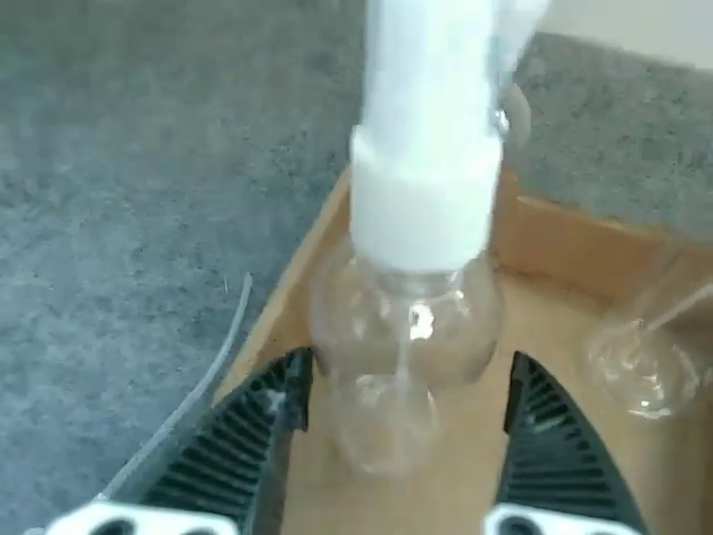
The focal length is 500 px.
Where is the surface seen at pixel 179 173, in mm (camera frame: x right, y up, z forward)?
(-88, 44, 233)

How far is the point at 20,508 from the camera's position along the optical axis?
162mm

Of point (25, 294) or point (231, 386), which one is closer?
point (231, 386)

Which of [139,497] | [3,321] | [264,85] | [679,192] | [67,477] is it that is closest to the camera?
[139,497]

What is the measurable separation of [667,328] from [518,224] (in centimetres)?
6.7

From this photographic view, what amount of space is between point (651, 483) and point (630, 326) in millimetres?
55

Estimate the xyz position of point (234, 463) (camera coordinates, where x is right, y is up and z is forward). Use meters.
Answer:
(-0.024, -0.034, 0.088)

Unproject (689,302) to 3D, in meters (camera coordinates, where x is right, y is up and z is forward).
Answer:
(0.110, -0.012, 0.174)

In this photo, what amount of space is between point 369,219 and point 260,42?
239 millimetres

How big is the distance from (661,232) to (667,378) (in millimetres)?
53

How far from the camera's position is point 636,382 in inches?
6.97

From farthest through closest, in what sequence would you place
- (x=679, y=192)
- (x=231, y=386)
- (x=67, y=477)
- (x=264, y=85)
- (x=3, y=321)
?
(x=264, y=85), (x=679, y=192), (x=3, y=321), (x=67, y=477), (x=231, y=386)

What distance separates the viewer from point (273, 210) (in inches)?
8.72

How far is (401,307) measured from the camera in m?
0.09

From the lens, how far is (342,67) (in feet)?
0.88

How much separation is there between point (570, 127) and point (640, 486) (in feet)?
0.53

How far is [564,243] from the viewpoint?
17.9 cm

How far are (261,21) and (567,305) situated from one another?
23.0 centimetres

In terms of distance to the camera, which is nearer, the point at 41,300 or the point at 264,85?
the point at 41,300

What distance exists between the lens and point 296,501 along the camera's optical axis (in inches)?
6.33

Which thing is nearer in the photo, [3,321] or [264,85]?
[3,321]

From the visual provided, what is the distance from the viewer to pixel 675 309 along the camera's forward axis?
7.05 inches

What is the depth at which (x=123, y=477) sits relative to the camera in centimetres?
16.6
